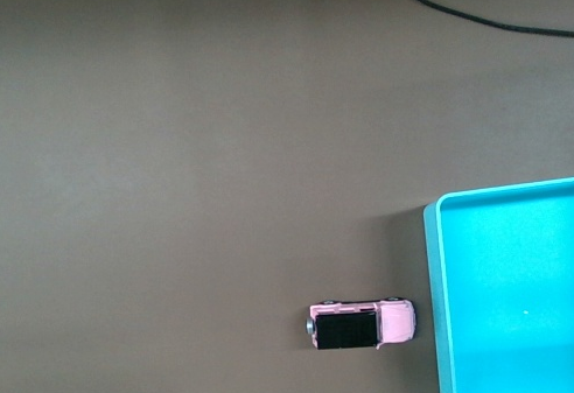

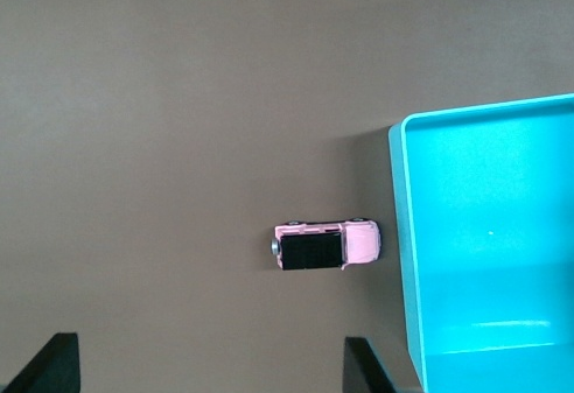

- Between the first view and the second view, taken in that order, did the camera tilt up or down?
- Down
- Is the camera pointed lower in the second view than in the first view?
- Yes
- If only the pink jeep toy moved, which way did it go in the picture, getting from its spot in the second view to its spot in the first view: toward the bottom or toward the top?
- Toward the bottom
